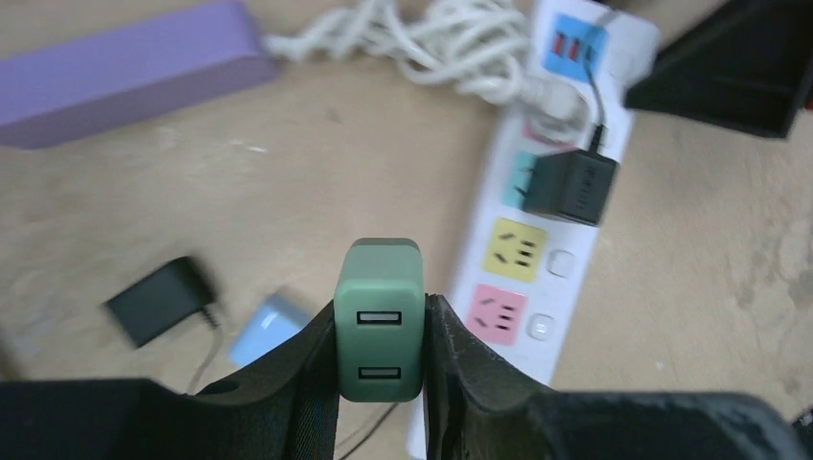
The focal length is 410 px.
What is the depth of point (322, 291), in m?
0.277
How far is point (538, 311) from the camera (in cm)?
25.7
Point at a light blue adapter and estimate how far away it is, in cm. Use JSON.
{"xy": [268, 325], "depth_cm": 24.8}
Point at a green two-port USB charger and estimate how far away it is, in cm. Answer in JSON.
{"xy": [379, 278], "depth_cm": 11.5}
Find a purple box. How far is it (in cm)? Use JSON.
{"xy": [125, 71], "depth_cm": 20.9}
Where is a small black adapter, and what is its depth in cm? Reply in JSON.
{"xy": [158, 301], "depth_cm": 24.2}
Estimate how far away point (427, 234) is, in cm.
27.8
